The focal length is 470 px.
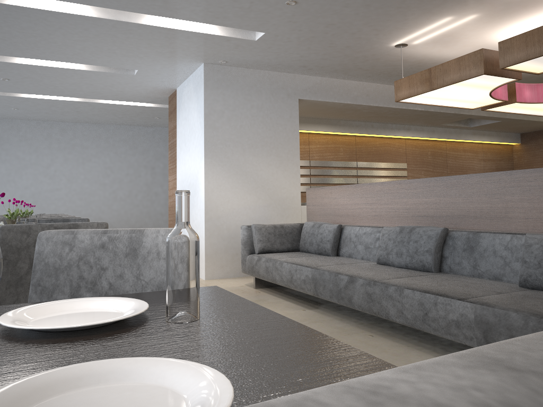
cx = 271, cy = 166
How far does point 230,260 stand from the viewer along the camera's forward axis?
17.8ft

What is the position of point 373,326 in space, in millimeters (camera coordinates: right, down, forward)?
(675, 1065, 3116)

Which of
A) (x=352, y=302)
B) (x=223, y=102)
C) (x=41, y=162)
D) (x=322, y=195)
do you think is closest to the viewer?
(x=352, y=302)

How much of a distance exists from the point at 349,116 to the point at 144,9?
4045 mm

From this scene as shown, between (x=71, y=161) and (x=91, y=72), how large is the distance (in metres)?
3.74

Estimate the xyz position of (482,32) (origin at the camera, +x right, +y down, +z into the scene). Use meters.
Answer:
(2.09, -1.34, 4.66)

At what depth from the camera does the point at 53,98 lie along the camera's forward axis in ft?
23.4

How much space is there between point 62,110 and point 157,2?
4843mm

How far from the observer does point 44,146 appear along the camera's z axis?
8799 millimetres

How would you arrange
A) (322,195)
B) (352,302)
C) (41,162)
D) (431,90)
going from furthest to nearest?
(41,162)
(322,195)
(431,90)
(352,302)

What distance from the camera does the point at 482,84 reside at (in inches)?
172

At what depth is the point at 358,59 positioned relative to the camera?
5.45 metres

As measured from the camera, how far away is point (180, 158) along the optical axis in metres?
6.36

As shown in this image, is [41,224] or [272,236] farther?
[272,236]

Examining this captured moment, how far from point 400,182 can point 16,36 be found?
3.87m

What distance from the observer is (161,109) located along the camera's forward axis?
26.4 feet

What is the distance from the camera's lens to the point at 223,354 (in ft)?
1.80

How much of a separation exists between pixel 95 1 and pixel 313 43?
7.10ft

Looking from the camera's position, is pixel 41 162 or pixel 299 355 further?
pixel 41 162

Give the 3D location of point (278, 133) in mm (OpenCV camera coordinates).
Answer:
(82, -408, 5821)

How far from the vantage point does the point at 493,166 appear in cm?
925

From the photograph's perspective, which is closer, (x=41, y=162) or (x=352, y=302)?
(x=352, y=302)

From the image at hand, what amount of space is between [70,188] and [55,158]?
636mm
